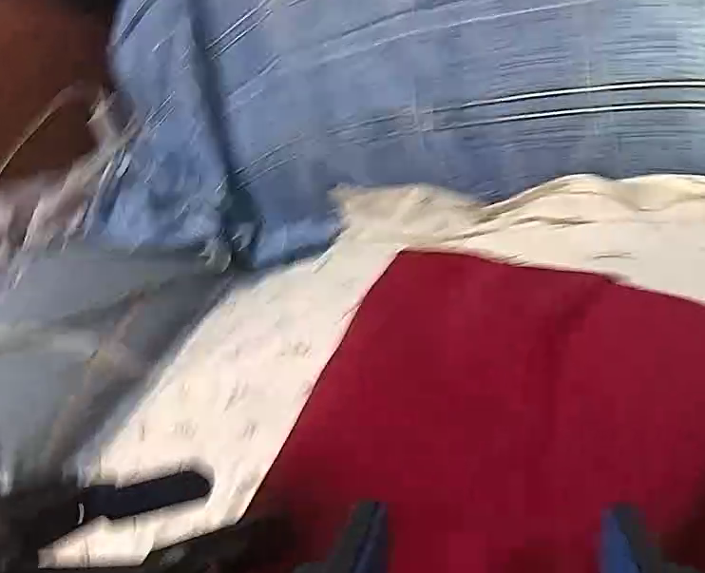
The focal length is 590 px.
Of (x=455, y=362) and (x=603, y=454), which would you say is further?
(x=455, y=362)

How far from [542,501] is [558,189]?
29.0 cm

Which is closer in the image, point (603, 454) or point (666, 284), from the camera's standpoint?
point (603, 454)

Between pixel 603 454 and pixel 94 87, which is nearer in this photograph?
pixel 603 454

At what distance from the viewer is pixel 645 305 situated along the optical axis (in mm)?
187

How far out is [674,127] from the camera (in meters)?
0.341

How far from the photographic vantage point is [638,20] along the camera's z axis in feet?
1.099

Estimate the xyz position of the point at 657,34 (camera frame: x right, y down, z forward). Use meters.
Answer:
(0.193, -0.178, 0.329)

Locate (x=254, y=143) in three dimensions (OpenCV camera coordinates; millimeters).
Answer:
(-108, -151, 602)

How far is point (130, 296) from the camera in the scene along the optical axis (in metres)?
0.603

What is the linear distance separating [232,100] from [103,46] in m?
0.320

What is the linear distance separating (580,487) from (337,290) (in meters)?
0.309

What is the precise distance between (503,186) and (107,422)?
0.427 metres

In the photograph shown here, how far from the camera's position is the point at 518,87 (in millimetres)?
406

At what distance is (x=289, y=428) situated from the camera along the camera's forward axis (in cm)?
33.0

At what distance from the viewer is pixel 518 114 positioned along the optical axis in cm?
41.3

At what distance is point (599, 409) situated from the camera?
16.9cm

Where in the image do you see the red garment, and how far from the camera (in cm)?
(535, 396), 18.7 cm
